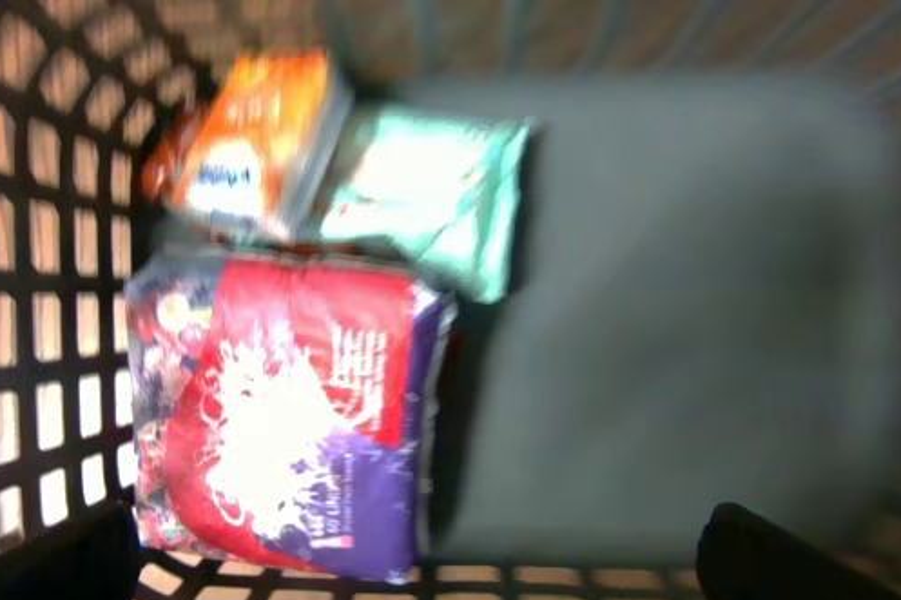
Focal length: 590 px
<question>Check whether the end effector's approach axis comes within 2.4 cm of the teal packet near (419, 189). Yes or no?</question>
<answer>Yes</answer>
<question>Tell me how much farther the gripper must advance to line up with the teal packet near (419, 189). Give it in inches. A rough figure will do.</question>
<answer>Roughly 8 in ahead of the tips.</answer>
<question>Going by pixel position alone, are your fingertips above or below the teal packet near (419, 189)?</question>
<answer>The fingertips appear below the teal packet near (419, 189) in the camera image.</answer>
